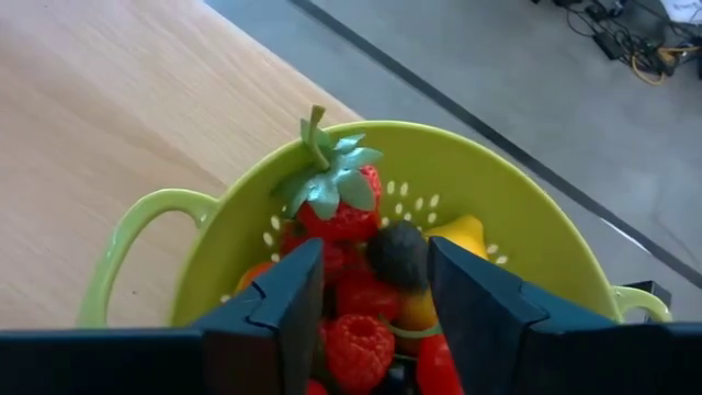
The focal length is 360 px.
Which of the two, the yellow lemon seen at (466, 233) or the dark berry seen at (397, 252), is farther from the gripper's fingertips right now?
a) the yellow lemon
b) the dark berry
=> a
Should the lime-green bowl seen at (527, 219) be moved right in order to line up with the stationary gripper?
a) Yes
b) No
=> b
